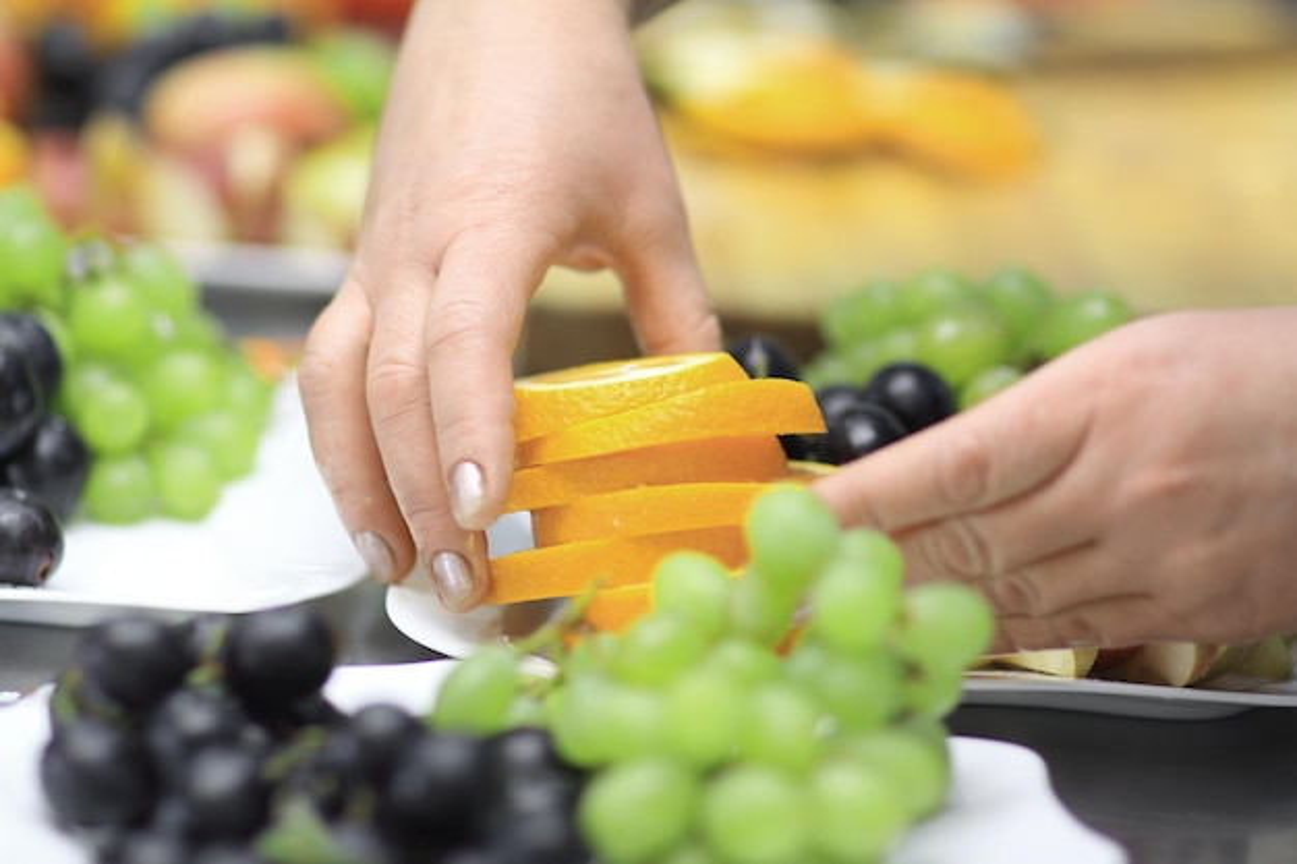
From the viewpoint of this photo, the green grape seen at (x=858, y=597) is 0.52 meters away.
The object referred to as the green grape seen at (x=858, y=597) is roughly 0.02 meters long.
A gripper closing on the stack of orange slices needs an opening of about 0.08 meters.
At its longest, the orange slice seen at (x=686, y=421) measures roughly 0.07 meters.
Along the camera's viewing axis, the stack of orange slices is 0.66 meters out.
